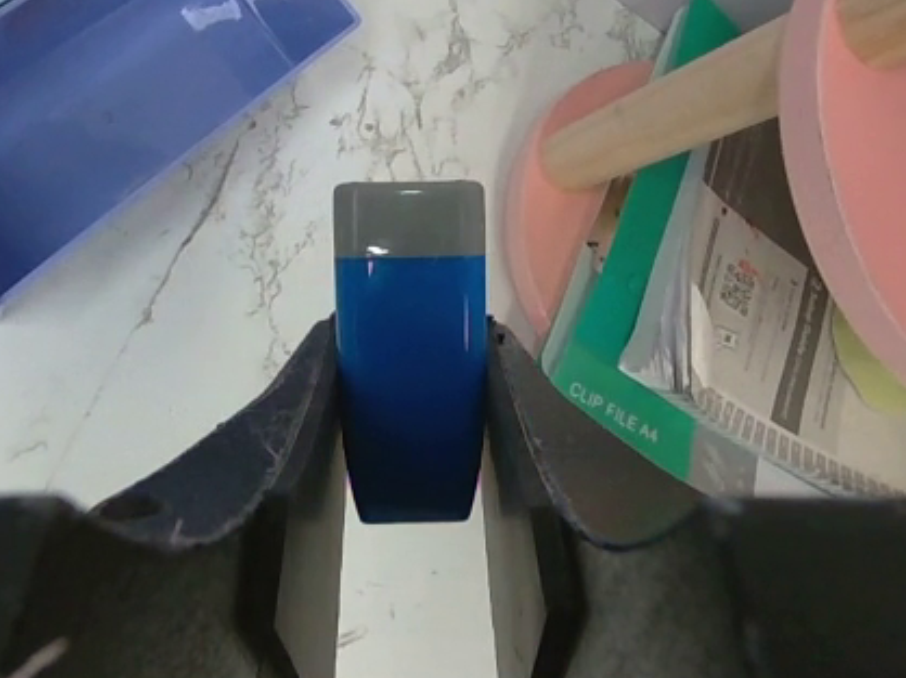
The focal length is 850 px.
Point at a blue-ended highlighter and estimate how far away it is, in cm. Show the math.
Pixel: (408, 241)
Edge pixels: (408, 184), (415, 520)
Span in the image = √((415 − 408)² + (520 − 184)²) = 336 px
Actual span ≈ 5.1 cm
Depth = focal length × actual span / span in the image = 850 × 5.1 / 336 = 12.9 cm
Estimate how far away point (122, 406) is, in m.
0.331
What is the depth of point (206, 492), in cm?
7.7
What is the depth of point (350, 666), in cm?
34.9
